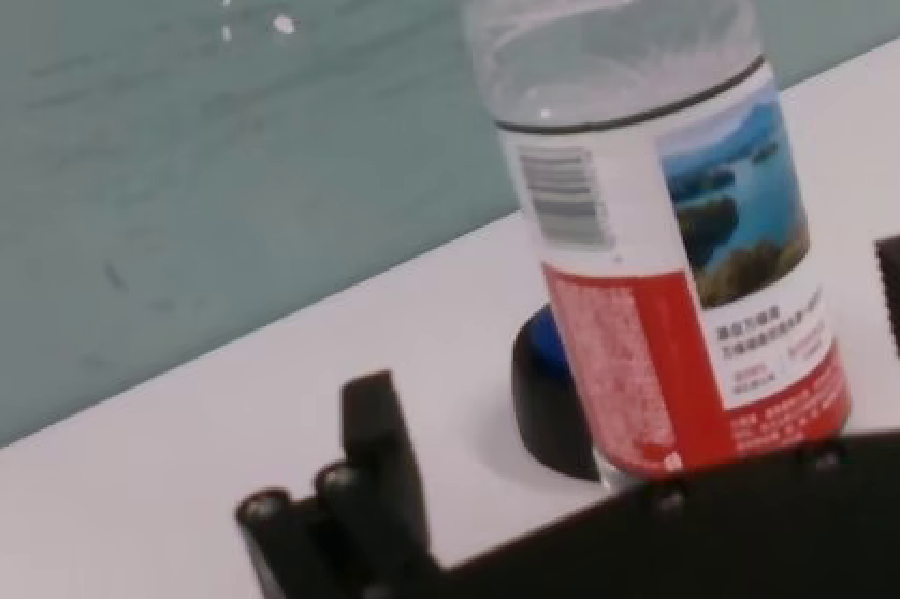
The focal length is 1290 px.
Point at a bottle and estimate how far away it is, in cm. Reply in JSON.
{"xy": [628, 91], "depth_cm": 27.7}
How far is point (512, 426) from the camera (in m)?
0.431
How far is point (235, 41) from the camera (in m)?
0.561
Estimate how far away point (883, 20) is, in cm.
71.0
